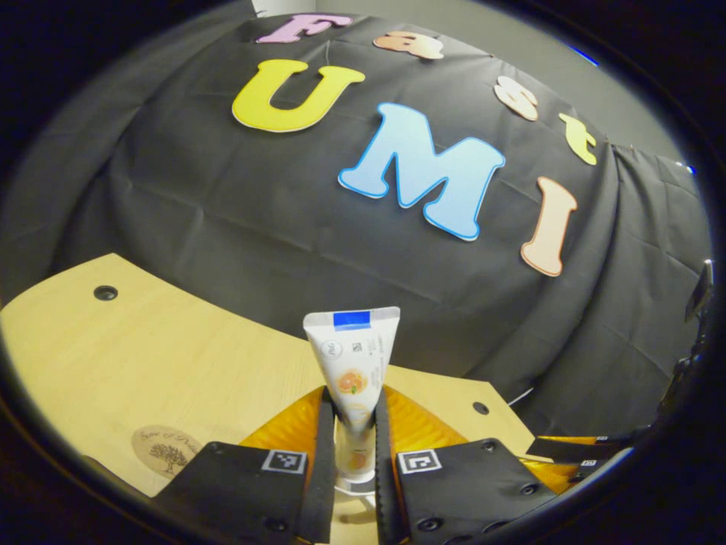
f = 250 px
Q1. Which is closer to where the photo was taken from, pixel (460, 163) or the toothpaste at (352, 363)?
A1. The toothpaste at (352, 363)

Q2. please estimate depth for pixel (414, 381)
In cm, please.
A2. ~54.5 centimeters

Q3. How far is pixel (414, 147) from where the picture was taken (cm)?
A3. ~58.8 centimeters

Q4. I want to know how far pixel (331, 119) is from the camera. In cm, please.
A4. ~56.4 centimeters

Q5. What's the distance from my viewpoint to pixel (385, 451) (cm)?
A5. ~7.0 centimeters

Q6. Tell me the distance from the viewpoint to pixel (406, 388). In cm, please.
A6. ~50.0 centimeters

